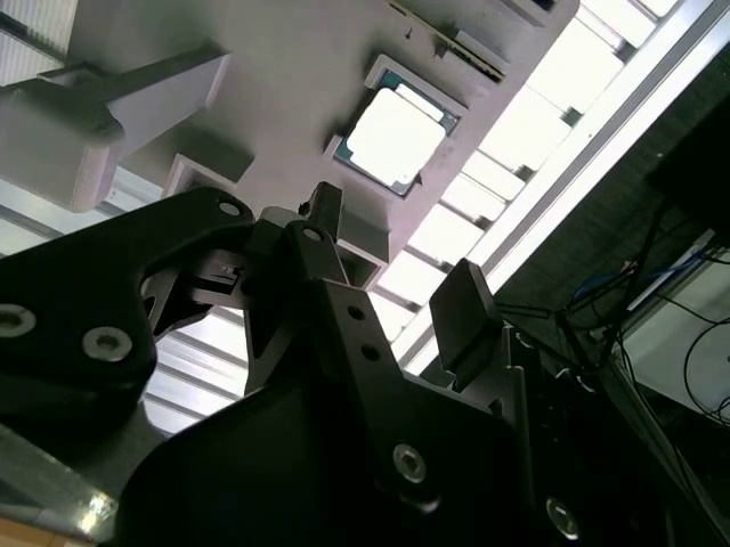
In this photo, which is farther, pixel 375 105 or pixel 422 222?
pixel 422 222

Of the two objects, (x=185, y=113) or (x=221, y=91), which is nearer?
(x=185, y=113)

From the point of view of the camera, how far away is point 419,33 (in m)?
0.230

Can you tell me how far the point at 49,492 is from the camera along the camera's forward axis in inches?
2.27

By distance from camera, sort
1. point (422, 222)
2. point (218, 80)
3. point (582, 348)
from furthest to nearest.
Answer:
point (582, 348) → point (422, 222) → point (218, 80)

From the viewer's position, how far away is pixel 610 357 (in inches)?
42.25

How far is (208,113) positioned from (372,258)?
0.124 m

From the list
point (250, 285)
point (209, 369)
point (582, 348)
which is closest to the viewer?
point (250, 285)

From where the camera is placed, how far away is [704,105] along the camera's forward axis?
103.9cm

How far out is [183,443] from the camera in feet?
0.200

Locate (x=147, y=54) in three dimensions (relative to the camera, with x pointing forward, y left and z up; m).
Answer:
(0.239, 0.115, 0.116)

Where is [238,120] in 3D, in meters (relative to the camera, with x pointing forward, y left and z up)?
(0.256, 0.071, 0.085)

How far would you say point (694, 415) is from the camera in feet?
4.946

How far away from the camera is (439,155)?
0.861 feet

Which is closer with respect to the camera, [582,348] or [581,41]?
[581,41]

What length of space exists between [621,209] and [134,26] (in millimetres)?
1243

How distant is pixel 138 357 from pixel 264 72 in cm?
21.3

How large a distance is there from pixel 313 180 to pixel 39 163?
0.532 feet

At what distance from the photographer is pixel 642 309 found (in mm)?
1176

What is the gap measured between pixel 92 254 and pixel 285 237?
1.76 inches

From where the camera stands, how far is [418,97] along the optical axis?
234 mm

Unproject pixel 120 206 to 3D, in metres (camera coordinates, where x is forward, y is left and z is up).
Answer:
(0.293, 0.159, 0.041)

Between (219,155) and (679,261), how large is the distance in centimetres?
106.1
